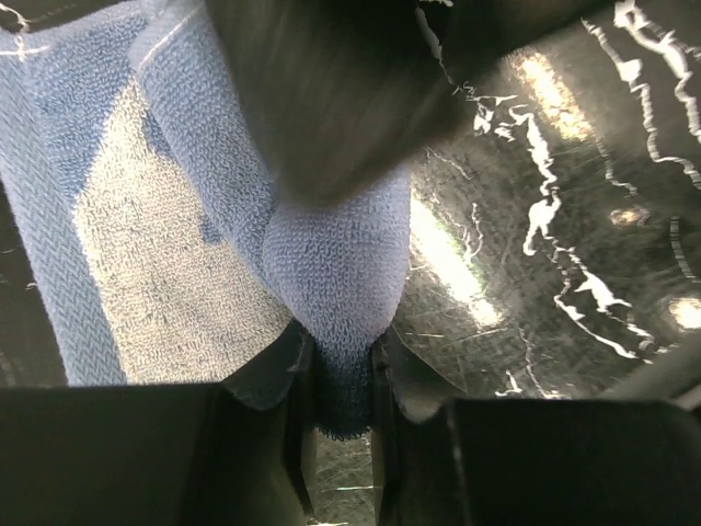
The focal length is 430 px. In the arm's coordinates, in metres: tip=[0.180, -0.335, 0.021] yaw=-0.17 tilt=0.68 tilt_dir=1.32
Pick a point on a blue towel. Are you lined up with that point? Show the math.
Blue towel: pixel (171, 265)
Going straight down, the gripper lands at: (346, 322)
Gap right in the picture ≈ -0.056 m
Gap up in the picture ≈ 0.022 m
Picture right, in the arm's axes = (cos(yaw), sin(yaw)) = (cos(-0.17), sin(-0.17)) = (0.986, -0.169)
Picture up, in the arm's axes = (-sin(yaw), cos(yaw)) = (0.169, 0.986)
Move = gap right * picture right + gap up * picture up = -0.056 * (0.986, -0.169) + 0.022 * (0.169, 0.986) = (-0.051, 0.031) m
Target = tip + move = (0.180, -0.335) + (-0.051, 0.031) = (0.129, -0.304) m
Distance to move = sqrt((-0.051)^2 + 0.031^2) = 0.060 m
Lined up (within 0.02 m)? 0.060 >= 0.02, so no
